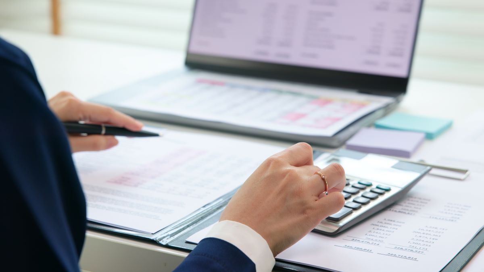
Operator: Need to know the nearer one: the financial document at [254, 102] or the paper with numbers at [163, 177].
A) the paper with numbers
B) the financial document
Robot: A
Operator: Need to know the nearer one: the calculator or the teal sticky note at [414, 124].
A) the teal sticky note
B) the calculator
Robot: B
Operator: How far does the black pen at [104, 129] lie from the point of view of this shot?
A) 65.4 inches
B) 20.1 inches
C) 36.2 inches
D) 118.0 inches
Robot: C
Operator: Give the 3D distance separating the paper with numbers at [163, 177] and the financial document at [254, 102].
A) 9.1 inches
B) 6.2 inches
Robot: A
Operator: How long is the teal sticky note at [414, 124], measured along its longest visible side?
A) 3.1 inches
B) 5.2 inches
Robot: A
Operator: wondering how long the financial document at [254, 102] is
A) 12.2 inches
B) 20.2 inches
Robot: A
